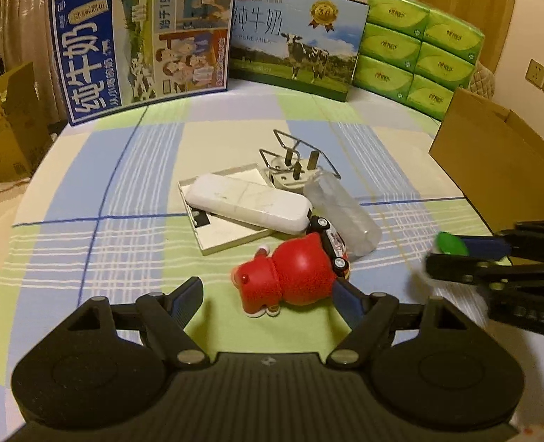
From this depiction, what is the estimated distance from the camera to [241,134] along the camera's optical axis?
328 mm

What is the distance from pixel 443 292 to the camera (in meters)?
0.204

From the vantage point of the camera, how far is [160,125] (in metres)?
0.324

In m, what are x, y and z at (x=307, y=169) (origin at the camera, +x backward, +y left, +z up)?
(-0.260, -0.036, 0.052)

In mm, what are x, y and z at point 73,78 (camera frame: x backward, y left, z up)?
(-254, 285, 205)

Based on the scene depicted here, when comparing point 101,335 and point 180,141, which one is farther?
point 180,141

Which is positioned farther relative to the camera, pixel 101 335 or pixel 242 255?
pixel 242 255

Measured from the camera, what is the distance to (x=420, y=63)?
419mm

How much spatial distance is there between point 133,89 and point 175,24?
0.119 m

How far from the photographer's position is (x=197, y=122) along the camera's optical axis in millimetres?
339

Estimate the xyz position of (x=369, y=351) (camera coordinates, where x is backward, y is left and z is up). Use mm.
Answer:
(-63, -27, -36)

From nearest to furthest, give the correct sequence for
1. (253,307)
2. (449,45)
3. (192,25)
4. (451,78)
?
(253,307) < (192,25) < (449,45) < (451,78)

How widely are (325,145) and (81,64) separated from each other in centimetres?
37.1

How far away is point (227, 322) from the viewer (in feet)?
0.561

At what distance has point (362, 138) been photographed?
0.363 meters

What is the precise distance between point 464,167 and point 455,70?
277mm

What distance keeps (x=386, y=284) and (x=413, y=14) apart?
0.528 m

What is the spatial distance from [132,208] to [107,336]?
19.3 centimetres

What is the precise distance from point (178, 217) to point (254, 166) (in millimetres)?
101

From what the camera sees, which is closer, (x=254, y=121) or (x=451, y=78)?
(x=254, y=121)

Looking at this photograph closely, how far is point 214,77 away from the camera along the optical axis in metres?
0.385

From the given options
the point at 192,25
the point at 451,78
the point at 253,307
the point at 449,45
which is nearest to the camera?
the point at 253,307

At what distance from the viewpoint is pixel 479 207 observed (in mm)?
285
